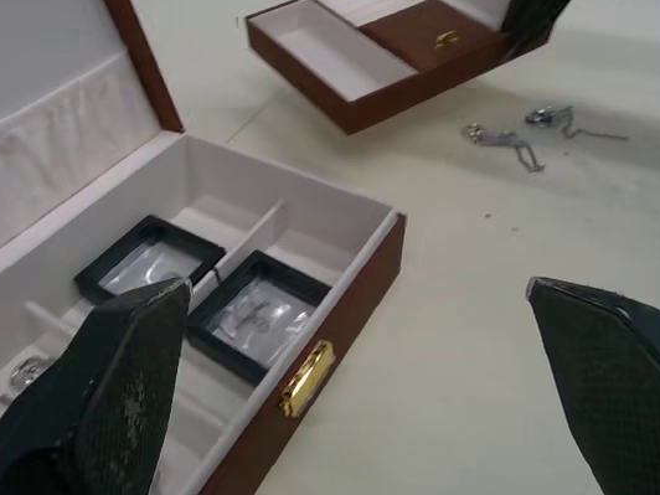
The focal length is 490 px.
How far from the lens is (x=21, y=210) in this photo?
0.895ft

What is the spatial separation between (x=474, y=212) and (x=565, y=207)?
64mm

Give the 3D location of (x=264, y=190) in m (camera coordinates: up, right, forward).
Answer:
(0.037, -0.043, 0.321)

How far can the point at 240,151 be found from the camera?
315mm

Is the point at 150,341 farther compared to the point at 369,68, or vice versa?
the point at 369,68

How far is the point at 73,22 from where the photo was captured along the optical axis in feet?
0.918

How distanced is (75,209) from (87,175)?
0.028 metres

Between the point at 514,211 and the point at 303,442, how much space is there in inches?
8.54

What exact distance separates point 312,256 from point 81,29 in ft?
0.640

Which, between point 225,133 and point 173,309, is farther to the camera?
point 225,133

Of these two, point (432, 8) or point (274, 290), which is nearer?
point (274, 290)

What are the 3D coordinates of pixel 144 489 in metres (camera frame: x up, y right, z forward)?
(-0.038, -0.029, 0.076)

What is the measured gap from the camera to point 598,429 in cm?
7.8

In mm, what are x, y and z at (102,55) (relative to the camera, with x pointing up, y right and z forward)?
(119, -141, 298)

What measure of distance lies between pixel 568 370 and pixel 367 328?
0.208m

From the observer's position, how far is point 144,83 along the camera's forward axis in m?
0.321

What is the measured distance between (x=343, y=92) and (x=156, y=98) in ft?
0.419

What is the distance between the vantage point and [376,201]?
0.276 metres

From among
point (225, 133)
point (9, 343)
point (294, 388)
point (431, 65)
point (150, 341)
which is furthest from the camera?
point (225, 133)

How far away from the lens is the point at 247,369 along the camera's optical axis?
253 mm

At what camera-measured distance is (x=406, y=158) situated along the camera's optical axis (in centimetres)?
39.9

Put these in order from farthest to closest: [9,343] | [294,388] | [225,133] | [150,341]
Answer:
[225,133], [9,343], [294,388], [150,341]

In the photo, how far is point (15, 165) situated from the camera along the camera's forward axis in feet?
0.873
